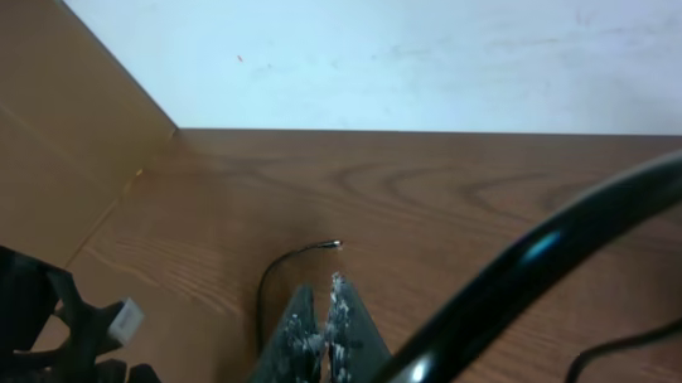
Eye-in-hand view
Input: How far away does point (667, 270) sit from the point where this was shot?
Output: approx. 0.400 m
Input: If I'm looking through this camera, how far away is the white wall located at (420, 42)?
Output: approx. 0.501 m
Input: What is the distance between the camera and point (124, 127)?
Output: approx. 0.874 m
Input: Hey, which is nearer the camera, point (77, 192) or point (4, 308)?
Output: point (4, 308)
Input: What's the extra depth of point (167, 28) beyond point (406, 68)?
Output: approx. 0.137 m
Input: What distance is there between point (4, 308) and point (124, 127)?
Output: approx. 0.703 m
